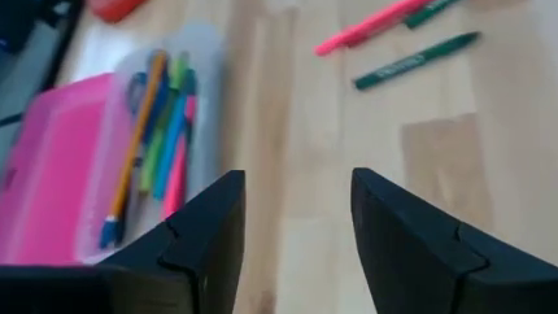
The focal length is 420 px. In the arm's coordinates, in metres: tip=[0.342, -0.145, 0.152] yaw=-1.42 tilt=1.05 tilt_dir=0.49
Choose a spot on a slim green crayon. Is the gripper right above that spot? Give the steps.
Slim green crayon: at (419, 17)
Where the gripper would land: (435, 301)
Error right in the picture ≈ 0.035 m (measured parallel to the ground, though from here the point appears left of the landing spot)
Error up in the picture ≈ 0.187 m
Picture right, in the arm's axes = (cos(yaw), sin(yaw)) = (cos(-1.42), sin(-1.42)) = (0.150, -0.989)
Picture up, in the arm's axes = (-sin(yaw), cos(yaw)) = (0.989, 0.150)
Move = error right · picture right + error up · picture up = 0.035 · (0.150, -0.989) + 0.187 · (0.989, 0.150) = (0.190, -0.007) m
New position = tip + move = (0.342, -0.145) + (0.190, -0.007) = (0.532, -0.152) m
Length of the move = √(0.190² + (-0.007)²) = 0.190 m
Lined up (within 0.02 m)? 0.190 ≥ 0.02, so no
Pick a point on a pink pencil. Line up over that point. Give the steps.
Pink pencil: at (391, 16)
Where the gripper would land: (435, 301)
Error right in the picture ≈ 0.017 m (measured parallel to the ground, though from here the point appears left of the landing spot)
Error up in the picture ≈ 0.200 m
Picture right, in the arm's axes = (cos(yaw), sin(yaw)) = (cos(-1.42), sin(-1.42)) = (0.150, -0.989)
Picture up, in the arm's axes = (-sin(yaw), cos(yaw)) = (0.989, 0.150)
Move = error right · picture right + error up · picture up = 0.017 · (0.150, -0.989) + 0.200 · (0.989, 0.150) = (0.200, 0.013) m
New position = tip + move = (0.342, -0.145) + (0.200, 0.013) = (0.542, -0.132) m
Length of the move = √(0.200² + 0.013²) = 0.200 m
Lined up to begin with (within 0.02 m)? 0.200 ≥ 0.02, so no
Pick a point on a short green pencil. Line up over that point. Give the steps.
Short green pencil: at (457, 43)
Where the gripper would land: (435, 301)
Error right in the picture ≈ 0.053 m
Error up in the picture ≈ 0.153 m
Picture right, in the arm's axes = (cos(yaw), sin(yaw)) = (cos(-1.42), sin(-1.42)) = (0.150, -0.989)
Picture up, in the arm's axes = (-sin(yaw), cos(yaw)) = (0.989, 0.150)
Move = error right · picture right + error up · picture up = 0.053 · (0.150, -0.989) + 0.153 · (0.989, 0.150) = (0.159, -0.029) m
New position = tip + move = (0.342, -0.145) + (0.159, -0.029) = (0.501, -0.174) m
Length of the move = √(0.159² + (-0.029)²) = 0.162 m
Lined up to begin with (within 0.02 m)? 0.162 ≥ 0.02, so no
